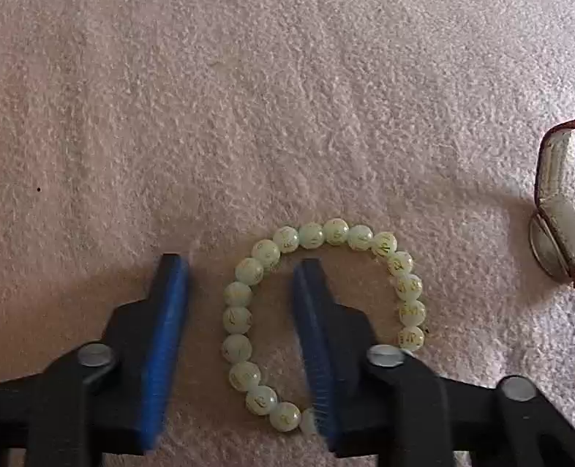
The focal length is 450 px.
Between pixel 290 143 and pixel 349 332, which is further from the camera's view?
pixel 290 143

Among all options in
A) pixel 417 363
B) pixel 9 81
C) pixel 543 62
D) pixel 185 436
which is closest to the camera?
pixel 417 363

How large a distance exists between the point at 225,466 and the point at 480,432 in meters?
0.063

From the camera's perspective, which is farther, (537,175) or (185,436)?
(537,175)

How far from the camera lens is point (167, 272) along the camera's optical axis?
0.363 feet

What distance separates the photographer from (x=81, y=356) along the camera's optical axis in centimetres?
7.7

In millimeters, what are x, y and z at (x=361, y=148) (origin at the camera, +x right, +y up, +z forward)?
(25, 28, 147)

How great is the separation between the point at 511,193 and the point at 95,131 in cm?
14.8

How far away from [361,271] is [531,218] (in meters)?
0.074

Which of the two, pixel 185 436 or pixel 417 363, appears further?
pixel 185 436

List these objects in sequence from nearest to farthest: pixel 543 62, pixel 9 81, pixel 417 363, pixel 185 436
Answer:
pixel 417 363, pixel 185 436, pixel 9 81, pixel 543 62

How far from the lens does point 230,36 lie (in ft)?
0.509

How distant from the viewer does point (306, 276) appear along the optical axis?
11.5 cm

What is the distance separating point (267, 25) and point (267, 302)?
105mm

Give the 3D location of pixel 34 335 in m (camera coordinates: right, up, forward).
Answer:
(-0.066, -0.030, 0.105)

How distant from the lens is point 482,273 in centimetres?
13.9

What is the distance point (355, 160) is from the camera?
14.5cm

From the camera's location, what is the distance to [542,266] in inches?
5.69

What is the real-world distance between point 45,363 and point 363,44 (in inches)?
6.19

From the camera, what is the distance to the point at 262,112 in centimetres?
14.5

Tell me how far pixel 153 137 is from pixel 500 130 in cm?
13.2

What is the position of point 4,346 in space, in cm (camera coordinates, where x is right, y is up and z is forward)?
(-7.4, -3.4, 10.2)

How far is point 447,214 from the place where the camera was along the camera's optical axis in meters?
0.144
